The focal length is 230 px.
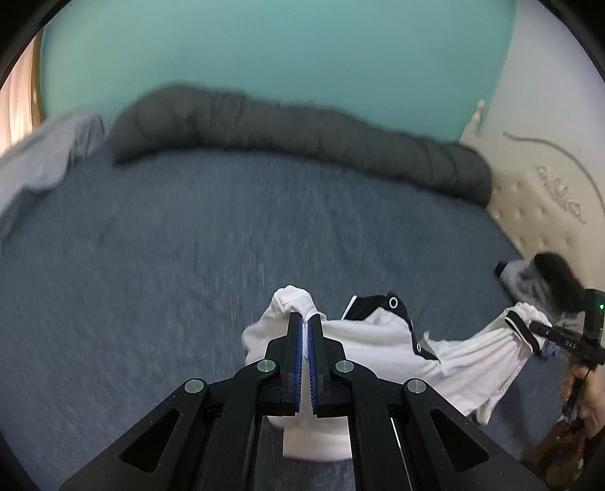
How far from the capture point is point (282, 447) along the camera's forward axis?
0.234 metres

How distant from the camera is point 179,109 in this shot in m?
0.585

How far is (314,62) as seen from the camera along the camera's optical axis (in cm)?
79.3

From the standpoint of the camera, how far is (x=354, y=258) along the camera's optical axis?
1.720ft

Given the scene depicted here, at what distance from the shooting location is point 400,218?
0.701 m

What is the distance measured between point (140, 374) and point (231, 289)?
8.51 inches

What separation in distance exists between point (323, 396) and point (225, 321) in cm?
31.8

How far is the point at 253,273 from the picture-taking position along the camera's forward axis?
0.428m

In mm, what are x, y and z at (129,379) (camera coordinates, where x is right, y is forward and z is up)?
(-255, 233, -180)

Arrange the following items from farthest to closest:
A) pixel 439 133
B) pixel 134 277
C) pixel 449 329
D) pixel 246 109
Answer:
pixel 439 133
pixel 246 109
pixel 449 329
pixel 134 277

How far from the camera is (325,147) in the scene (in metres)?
0.781

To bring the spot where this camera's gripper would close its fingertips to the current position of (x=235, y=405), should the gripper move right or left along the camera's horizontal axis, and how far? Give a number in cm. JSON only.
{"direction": "left", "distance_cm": 2.0}

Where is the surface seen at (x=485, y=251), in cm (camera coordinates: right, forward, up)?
(70.9, 70.6, 2.0)

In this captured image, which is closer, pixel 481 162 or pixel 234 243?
pixel 234 243

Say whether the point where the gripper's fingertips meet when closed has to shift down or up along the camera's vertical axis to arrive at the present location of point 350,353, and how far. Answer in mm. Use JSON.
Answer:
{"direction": "down", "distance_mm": 21}

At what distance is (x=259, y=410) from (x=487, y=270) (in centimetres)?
86.7

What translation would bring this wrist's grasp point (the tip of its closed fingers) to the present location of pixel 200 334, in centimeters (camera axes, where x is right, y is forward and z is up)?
(-15.9, 19.0, -8.6)

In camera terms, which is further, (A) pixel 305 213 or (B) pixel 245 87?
(B) pixel 245 87

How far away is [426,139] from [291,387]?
1.222m

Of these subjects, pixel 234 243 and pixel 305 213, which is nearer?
pixel 234 243

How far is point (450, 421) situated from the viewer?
4.3 cm

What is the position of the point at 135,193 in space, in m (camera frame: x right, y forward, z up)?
(-0.467, 0.510, 0.176)

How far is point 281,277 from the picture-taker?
43.8 cm

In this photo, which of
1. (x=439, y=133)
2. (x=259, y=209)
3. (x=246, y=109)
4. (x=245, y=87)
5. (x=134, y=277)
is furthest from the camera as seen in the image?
(x=439, y=133)

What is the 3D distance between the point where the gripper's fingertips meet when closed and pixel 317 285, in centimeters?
31.5

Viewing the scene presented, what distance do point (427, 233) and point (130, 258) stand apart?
82.1cm

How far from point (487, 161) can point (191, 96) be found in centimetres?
145.3
